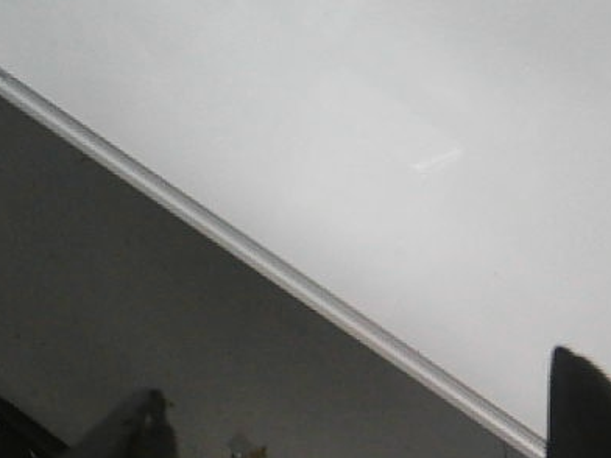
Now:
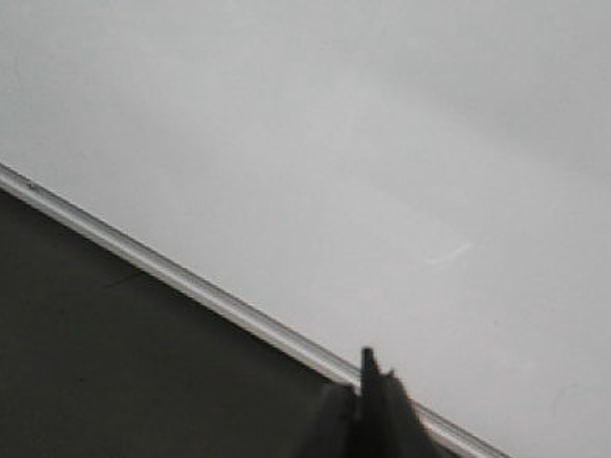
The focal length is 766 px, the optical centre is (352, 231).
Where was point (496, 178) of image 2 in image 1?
[515, 117]
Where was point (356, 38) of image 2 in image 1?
out of view
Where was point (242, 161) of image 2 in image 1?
[232, 69]
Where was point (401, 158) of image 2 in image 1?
[411, 84]
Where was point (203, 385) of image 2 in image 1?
[177, 273]
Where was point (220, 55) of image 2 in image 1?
out of view
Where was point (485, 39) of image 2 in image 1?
out of view
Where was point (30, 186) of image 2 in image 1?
out of view
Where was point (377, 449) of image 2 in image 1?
on the gripper
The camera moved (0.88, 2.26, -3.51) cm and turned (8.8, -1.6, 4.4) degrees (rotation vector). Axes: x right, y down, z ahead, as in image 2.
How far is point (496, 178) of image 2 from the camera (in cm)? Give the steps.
Same point in image 1: (515, 117)
Lens distortion: small
With the camera's turn undone = (515, 117) rotated by (-8.8, 1.6, -4.4) degrees = (531, 222)
Parallax in y = 222 - 178 = 44 px
Pixels from centre = 222 - 231 = -9 px
Depth = (focal length × move down - pixels from centre × move ahead) / parallax = (766 × 2.26 - (-9) × (-3.51)) / 44 = (1731.16 - 31.59) / 44 = 1699.57 / 44 = 38.6 cm
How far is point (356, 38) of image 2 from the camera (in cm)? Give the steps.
Same point in image 1: out of view, so can't triangulate
Depth by eye ≈ 37.9 cm
